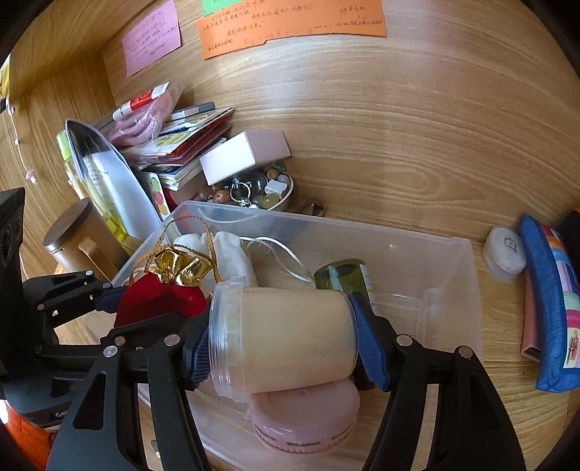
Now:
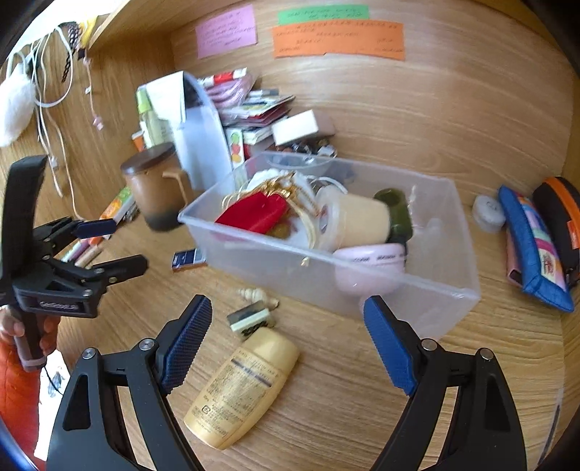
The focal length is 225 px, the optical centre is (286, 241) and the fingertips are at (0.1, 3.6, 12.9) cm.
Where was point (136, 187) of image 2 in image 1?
[63, 263]
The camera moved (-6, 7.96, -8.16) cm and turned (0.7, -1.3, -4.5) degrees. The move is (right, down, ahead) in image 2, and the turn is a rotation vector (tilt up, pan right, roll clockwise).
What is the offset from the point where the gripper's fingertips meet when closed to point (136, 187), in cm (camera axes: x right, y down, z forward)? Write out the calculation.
In image 1: (63, 263)
Lens distortion: too large to triangulate
Depth ~ 25.1 cm
Right of the camera ~ -20.5 cm
Down from the camera ~ -7.3 cm
Offset = (right, down, depth) - fingertips = (-20.5, -7.3, 25.1) - (0.1, 3.6, 12.9) = (-20.6, -10.9, 12.2) cm
Between the fingers? no
